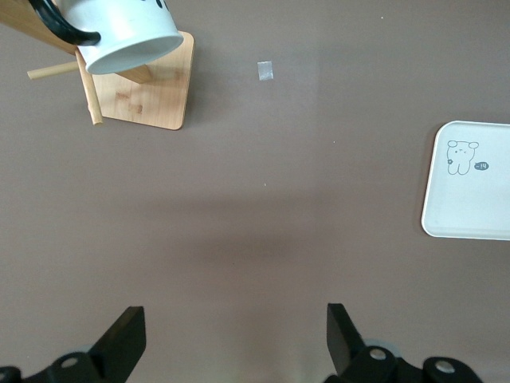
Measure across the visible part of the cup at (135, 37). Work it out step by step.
Physical size ~ 10.1 cm
Opposite edges: (58, 37), (182, 37)
Size in pixels = 182 - 58 = 124 px
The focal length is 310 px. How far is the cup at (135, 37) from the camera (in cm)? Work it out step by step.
Distance from the camera = focal length * physical size / size in pixels = 310 * 10.1 / 124 = 25.2 cm
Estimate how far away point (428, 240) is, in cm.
60.3
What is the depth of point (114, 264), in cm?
59.1
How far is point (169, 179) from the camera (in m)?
0.563
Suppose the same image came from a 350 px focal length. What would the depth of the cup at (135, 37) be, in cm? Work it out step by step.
Distance from the camera = focal length * physical size / size in pixels = 350 * 10.1 / 124 = 28.5 cm
